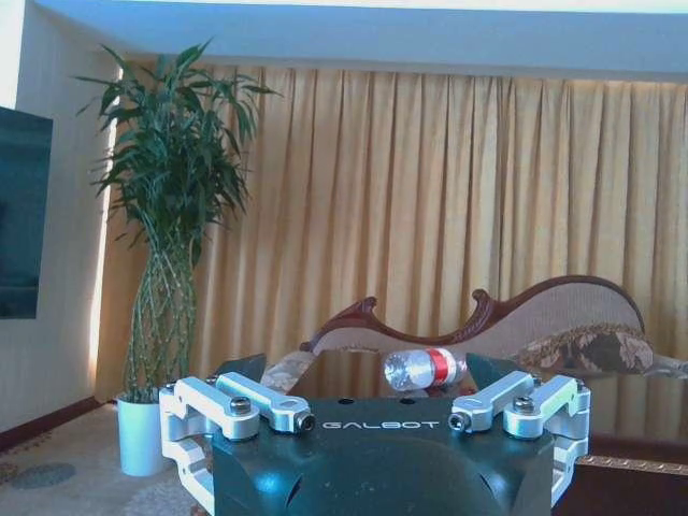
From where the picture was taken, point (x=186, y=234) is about 206.8 cm away.
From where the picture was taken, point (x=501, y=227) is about 264.1 cm away.
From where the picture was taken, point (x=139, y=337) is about 201.1 cm away.
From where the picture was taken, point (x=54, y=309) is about 236.7 cm away.
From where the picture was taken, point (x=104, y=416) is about 258.8 cm away.
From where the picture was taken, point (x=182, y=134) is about 195.1 cm away.
